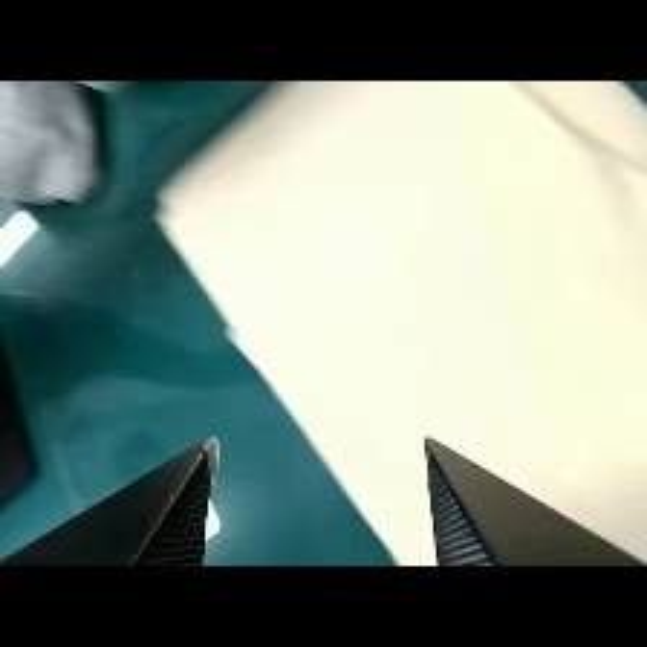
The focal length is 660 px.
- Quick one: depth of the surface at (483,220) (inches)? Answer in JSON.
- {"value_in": 11.2}
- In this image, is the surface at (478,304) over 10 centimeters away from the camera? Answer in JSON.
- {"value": true}
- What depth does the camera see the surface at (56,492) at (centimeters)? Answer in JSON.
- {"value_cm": 46.3}
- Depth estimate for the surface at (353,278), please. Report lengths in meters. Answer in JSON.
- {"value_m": 0.319}
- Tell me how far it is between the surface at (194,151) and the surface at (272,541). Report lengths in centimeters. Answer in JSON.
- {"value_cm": 23.2}
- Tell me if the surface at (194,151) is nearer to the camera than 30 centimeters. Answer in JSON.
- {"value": false}
